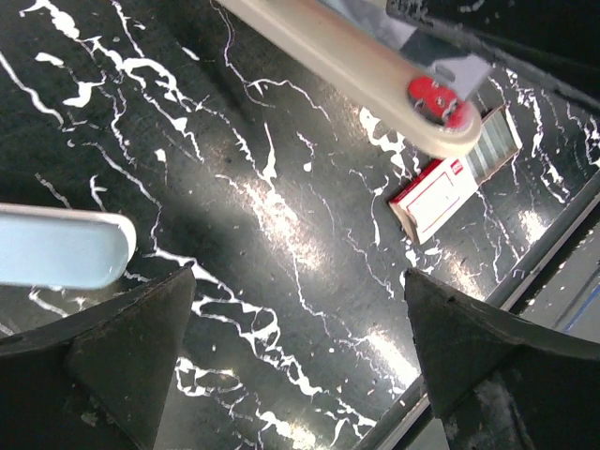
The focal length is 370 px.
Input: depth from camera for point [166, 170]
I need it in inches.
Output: approximately 8.2 inches
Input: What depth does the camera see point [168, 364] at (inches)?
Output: approximately 4.9 inches
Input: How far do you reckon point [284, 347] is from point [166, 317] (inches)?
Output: approximately 5.7 inches
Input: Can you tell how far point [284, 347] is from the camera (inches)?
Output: approximately 9.9 inches
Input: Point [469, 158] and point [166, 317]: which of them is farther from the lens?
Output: point [469, 158]
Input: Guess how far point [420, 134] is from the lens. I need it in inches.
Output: approximately 5.5 inches
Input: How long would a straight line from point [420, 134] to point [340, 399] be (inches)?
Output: approximately 8.5 inches
